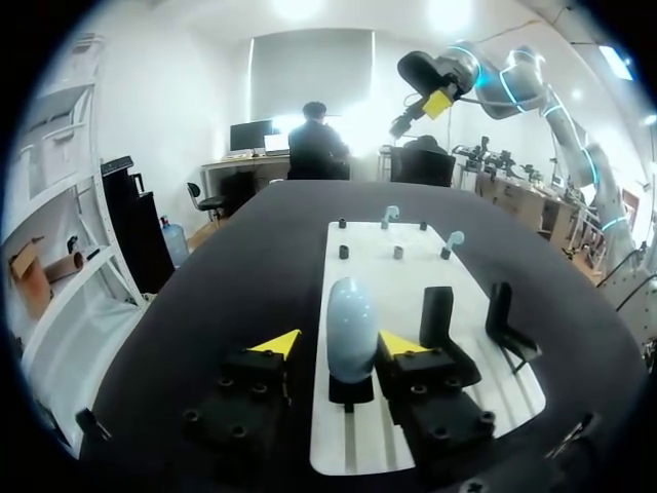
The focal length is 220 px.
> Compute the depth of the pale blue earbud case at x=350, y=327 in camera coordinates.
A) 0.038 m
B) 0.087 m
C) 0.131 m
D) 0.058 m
B) 0.087 m
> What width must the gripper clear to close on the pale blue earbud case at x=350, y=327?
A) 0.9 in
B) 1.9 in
A) 0.9 in
